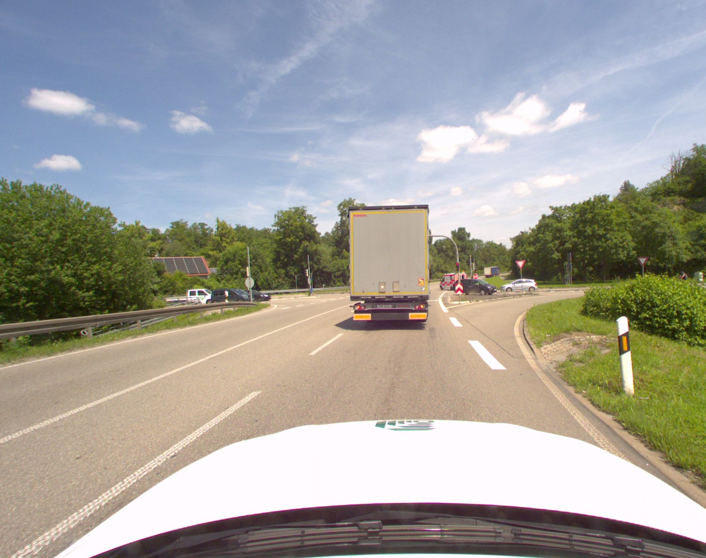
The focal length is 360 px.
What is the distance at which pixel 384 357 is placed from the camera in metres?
7.41

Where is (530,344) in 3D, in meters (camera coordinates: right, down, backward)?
(4.06, 1.48, -7.71)

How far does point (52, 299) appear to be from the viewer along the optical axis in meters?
19.6

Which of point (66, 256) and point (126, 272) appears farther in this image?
point (126, 272)

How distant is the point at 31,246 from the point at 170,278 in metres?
42.5

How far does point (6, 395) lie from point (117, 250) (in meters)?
22.1

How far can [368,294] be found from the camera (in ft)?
38.1

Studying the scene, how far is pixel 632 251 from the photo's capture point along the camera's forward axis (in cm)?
4499

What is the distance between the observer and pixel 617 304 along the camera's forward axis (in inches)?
361

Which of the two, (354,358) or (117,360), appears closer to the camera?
(354,358)

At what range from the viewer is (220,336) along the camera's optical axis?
1173cm

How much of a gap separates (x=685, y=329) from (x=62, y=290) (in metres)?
25.5

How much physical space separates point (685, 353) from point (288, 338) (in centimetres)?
926

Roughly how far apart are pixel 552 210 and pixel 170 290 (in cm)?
6056

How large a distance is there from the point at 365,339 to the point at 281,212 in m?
54.8

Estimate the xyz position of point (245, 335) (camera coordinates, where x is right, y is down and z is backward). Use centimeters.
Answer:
(-320, 171, -1166)

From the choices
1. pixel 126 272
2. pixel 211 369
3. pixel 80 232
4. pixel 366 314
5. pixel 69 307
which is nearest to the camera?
pixel 211 369

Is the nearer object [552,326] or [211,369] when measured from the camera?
[211,369]

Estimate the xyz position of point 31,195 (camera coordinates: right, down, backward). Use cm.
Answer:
(-1522, -397, -1977)

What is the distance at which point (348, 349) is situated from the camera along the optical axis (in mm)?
8537

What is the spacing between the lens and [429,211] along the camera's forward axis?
11160 millimetres

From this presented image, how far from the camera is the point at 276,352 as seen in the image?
8539mm

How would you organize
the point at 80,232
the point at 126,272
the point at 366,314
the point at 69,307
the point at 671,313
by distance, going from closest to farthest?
the point at 671,313
the point at 366,314
the point at 69,307
the point at 80,232
the point at 126,272
